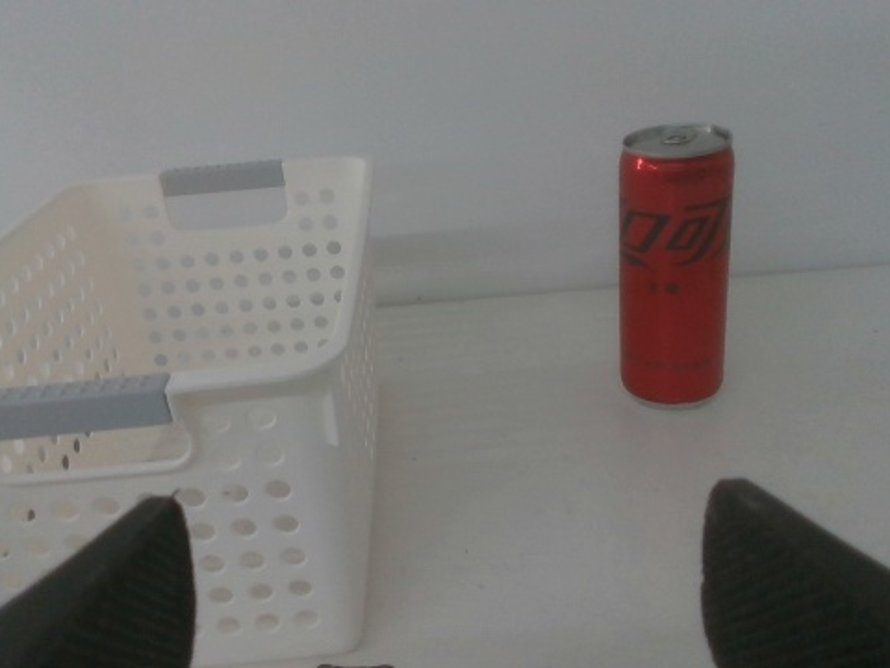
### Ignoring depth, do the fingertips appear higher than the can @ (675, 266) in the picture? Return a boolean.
False.

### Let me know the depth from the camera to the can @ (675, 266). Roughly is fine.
Around 41 cm.

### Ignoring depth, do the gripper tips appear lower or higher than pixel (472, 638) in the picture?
Higher.

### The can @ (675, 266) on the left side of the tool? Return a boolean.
false

